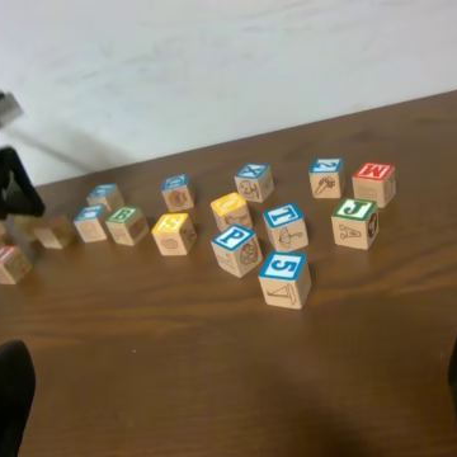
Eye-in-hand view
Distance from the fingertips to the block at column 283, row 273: 211 millimetres.
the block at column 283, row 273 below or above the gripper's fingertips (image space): Above.
